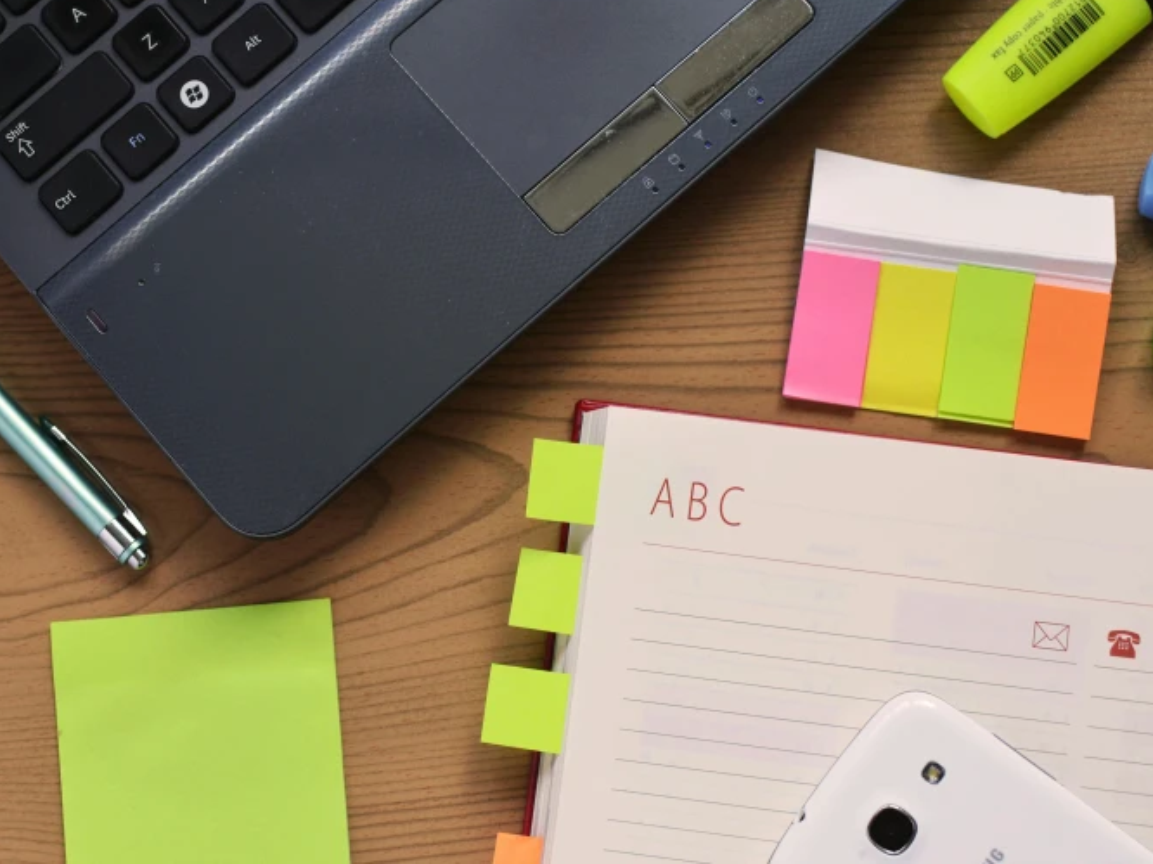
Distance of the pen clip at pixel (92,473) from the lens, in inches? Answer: Roughly 20.2 in
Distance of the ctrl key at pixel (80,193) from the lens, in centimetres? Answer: Roughly 47.0 cm
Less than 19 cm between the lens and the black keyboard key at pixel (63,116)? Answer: No
